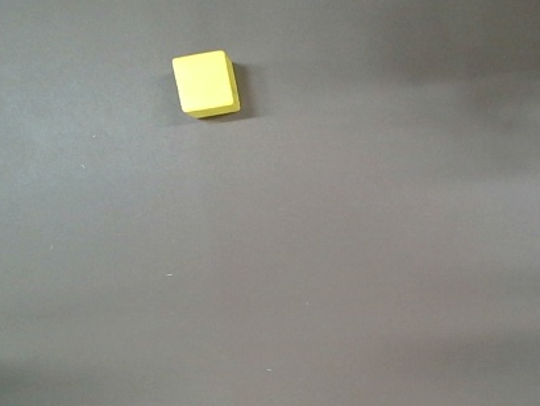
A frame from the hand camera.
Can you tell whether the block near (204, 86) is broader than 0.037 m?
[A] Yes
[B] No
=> A
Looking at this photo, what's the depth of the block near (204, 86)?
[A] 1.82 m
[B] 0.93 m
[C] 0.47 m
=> C
